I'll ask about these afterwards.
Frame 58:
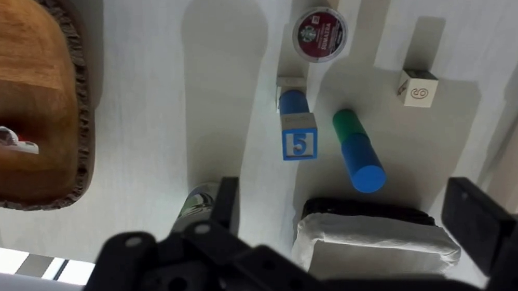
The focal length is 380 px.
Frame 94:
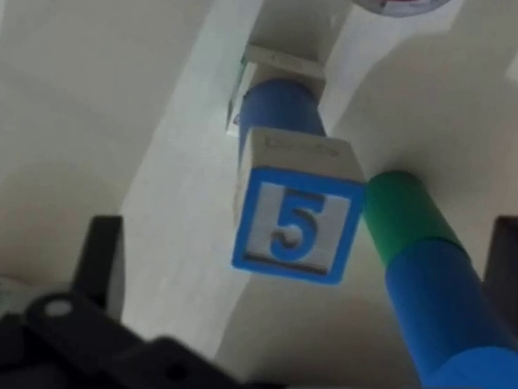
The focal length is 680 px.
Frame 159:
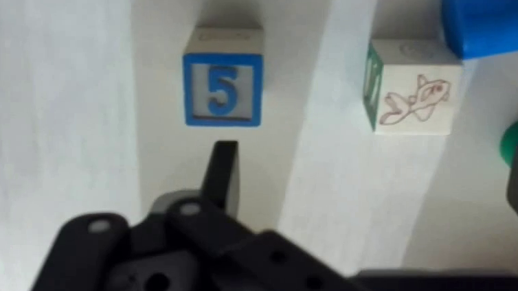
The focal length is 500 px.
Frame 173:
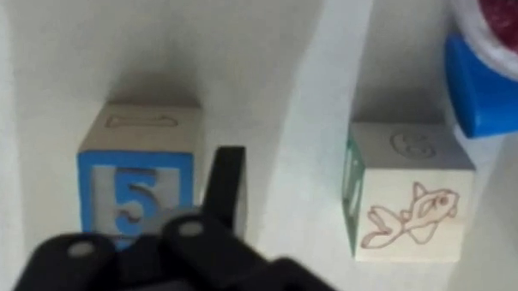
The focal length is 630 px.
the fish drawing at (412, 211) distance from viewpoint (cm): 16.8
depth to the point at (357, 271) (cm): 21.2
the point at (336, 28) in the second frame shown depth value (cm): 27.1
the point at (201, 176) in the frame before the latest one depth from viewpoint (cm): 24.0
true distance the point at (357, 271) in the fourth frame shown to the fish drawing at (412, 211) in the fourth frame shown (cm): 5.1
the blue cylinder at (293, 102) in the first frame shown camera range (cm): 35.8
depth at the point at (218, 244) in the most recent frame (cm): 11.5
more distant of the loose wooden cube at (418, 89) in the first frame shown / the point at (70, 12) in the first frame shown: loose wooden cube at (418, 89) in the first frame shown
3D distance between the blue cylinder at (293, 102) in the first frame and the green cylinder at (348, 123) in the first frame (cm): 7.4
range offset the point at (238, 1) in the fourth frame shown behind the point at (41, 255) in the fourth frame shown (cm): 6.2
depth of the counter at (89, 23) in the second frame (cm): 26.6
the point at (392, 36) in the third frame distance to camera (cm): 20.4
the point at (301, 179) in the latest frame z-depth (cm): 19.6
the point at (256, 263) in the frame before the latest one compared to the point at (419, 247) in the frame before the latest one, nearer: point at (256, 263) in the frame before the latest one
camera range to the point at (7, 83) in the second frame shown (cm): 27.5
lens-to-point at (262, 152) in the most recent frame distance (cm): 19.2
